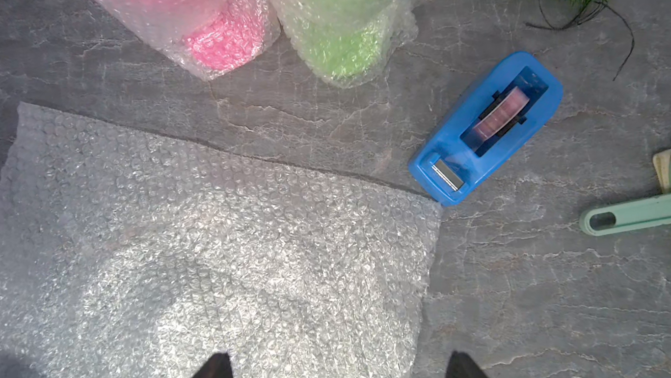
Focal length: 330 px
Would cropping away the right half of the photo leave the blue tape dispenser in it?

no

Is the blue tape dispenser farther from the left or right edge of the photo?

left

